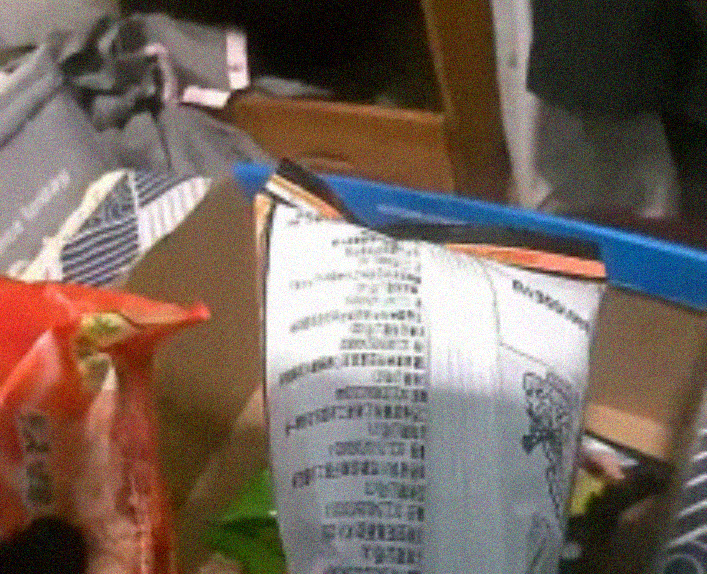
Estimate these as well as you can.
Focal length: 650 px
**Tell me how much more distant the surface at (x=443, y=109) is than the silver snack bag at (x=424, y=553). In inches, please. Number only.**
26.2

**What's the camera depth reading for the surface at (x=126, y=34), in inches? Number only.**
32.1

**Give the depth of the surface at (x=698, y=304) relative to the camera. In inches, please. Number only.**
8.1

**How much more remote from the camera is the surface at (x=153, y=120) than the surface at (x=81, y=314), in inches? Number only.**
27.6

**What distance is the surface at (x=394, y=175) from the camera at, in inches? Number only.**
32.6

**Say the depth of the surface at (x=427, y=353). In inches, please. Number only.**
3.8

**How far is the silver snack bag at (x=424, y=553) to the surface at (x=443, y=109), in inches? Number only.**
28.2

